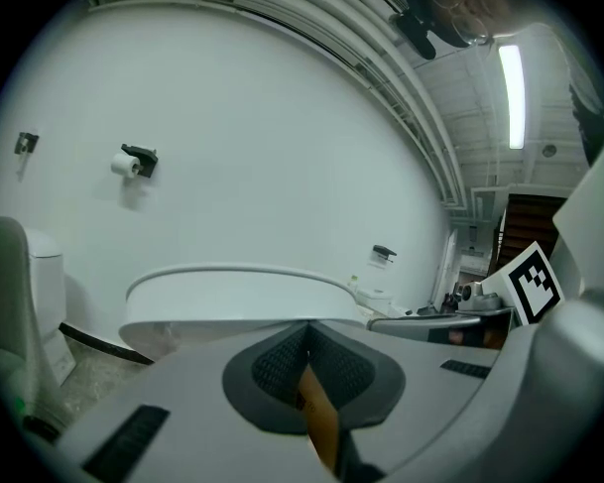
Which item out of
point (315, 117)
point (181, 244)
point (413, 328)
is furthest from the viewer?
point (315, 117)

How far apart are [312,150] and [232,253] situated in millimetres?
763

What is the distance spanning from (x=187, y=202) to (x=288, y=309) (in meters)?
0.73

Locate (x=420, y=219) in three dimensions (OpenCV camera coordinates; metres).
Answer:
(1.608, -0.309, 1.724)

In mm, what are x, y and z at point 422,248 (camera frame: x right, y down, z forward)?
(1763, 93, 1852)

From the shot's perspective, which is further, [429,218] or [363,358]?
[429,218]

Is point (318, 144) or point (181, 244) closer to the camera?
point (181, 244)

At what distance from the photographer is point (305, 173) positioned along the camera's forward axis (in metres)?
0.85

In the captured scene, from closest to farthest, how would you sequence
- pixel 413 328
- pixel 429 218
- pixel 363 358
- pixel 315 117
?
pixel 363 358
pixel 413 328
pixel 315 117
pixel 429 218

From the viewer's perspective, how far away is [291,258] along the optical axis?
857 millimetres

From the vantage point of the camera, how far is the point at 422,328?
0.09m

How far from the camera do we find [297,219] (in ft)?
2.79

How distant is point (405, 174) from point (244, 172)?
67.01 inches

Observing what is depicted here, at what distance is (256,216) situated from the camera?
2.424 feet

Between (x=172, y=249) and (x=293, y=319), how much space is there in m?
0.74

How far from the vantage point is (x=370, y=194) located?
3.761ft

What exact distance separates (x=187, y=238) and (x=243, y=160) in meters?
0.46

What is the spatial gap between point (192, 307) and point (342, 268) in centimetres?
106.0

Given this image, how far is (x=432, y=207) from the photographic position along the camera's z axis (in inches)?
79.16

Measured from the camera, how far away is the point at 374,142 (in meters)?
1.14

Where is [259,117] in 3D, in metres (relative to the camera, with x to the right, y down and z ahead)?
(-0.235, -0.682, 0.676)

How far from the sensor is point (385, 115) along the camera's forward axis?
122.2cm

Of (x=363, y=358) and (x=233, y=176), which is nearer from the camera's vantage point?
(x=363, y=358)
